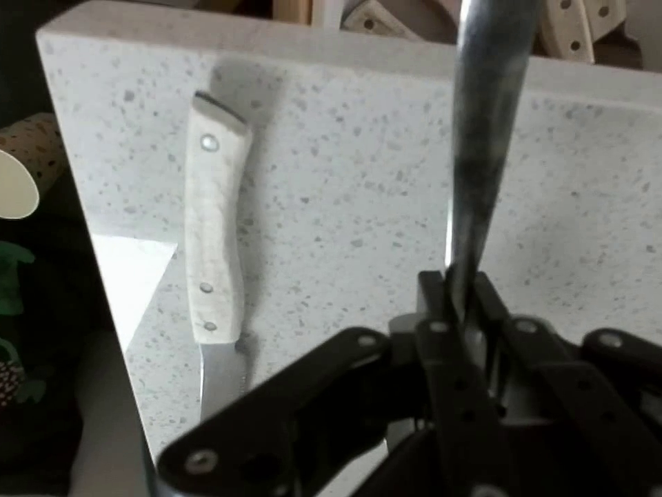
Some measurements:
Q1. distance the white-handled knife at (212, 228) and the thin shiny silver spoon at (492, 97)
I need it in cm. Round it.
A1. Approximately 11 cm.

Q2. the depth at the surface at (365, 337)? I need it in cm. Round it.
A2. Approximately 12 cm.

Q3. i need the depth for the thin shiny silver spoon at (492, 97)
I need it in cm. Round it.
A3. Approximately 12 cm.

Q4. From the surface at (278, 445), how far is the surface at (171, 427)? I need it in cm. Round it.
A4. Approximately 25 cm.

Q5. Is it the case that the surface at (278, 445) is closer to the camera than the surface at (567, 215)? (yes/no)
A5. Yes.

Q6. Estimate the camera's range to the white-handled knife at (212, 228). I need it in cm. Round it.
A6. Approximately 19 cm.

